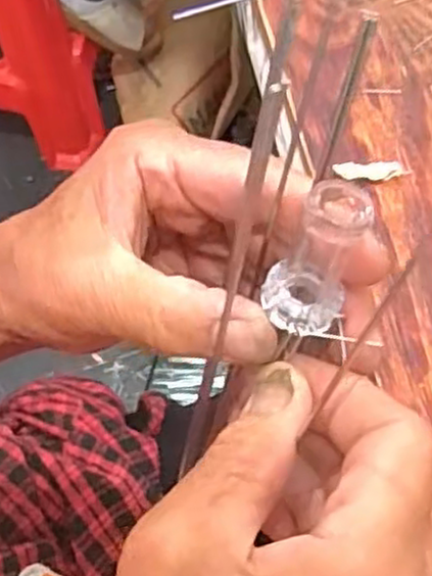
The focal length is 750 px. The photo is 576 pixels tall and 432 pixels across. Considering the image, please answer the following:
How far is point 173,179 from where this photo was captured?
0.755 feet

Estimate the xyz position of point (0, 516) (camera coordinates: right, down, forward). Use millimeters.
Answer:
(-108, 116, 366)

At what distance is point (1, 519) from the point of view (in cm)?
36.6

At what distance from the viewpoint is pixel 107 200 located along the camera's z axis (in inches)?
9.29

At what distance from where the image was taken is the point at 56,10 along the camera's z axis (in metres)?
1.175

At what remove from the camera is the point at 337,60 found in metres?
0.427

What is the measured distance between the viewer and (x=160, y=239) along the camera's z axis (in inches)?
10.03

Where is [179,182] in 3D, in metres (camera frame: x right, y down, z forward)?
(-0.011, -0.031, 0.230)

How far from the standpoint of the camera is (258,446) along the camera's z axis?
19.0 centimetres

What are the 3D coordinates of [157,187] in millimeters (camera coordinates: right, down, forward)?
(-18, -29, 233)

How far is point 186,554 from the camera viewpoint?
171 millimetres

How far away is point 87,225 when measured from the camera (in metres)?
0.236
